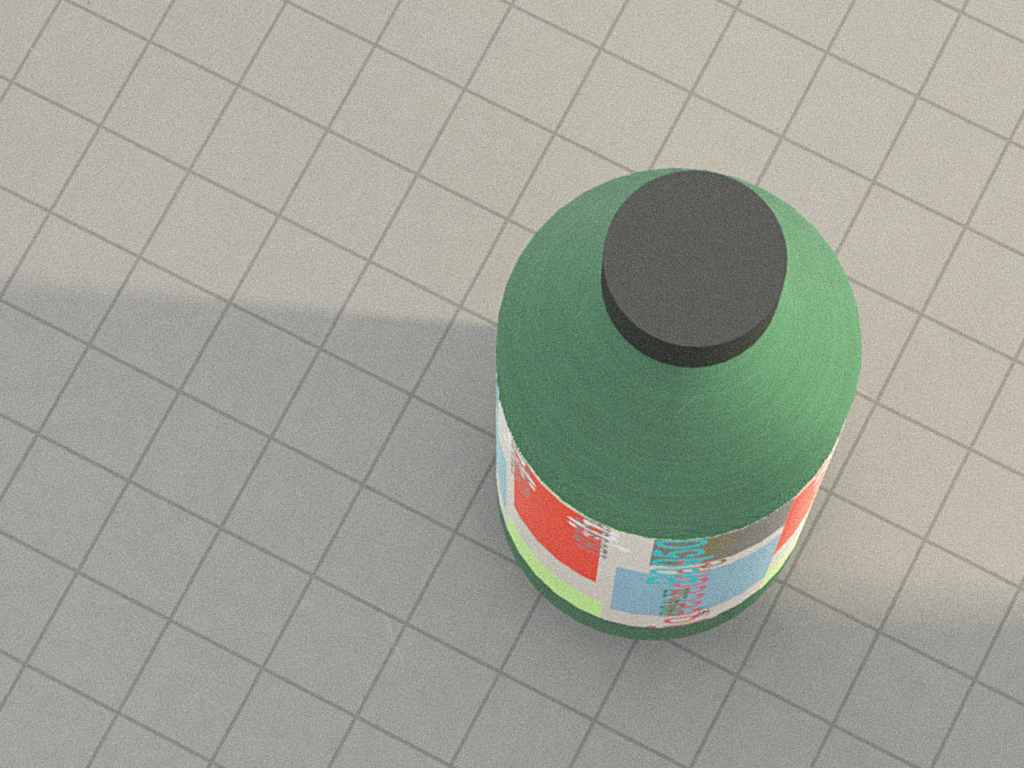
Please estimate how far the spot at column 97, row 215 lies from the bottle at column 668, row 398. ~19.8 cm
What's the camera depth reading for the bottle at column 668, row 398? ~55.7 cm
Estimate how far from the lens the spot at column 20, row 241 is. ~71.1 cm
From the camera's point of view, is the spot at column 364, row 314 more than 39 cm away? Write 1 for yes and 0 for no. 1
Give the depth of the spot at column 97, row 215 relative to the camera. ~71.3 cm
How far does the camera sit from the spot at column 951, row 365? ~70.5 cm
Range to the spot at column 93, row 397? ~70.3 cm
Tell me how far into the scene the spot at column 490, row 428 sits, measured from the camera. ~70.1 cm
